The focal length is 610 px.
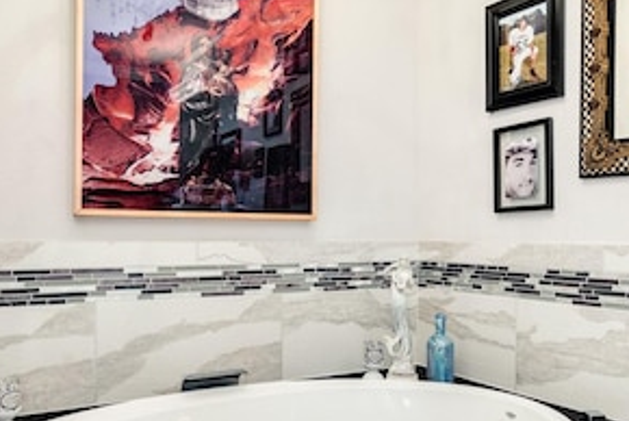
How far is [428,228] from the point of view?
2.37 metres

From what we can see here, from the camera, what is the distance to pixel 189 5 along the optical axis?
6.55 ft

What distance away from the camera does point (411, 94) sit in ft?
8.07

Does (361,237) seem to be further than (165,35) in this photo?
Yes

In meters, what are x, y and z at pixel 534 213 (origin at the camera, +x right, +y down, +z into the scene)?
(0.72, 0.01, 1.95)

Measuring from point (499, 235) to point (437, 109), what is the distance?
585 mm

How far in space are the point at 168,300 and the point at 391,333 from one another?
88 centimetres

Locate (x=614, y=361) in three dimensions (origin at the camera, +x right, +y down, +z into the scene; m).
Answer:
(0.85, 0.43, 1.68)

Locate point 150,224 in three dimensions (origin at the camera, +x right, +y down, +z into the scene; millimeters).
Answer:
(-517, 48, 1929)

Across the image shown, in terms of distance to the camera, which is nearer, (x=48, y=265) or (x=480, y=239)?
(x=48, y=265)

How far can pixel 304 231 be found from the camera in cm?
220

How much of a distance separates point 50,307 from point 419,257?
53.1 inches

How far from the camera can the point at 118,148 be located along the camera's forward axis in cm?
186

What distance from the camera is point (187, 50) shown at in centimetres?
199

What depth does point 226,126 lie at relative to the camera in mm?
2055

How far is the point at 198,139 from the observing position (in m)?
2.00

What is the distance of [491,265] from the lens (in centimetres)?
208

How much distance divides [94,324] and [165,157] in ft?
1.83

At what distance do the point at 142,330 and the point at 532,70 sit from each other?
1.49 metres

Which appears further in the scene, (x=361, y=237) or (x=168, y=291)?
(x=361, y=237)

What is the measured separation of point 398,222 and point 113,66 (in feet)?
3.86
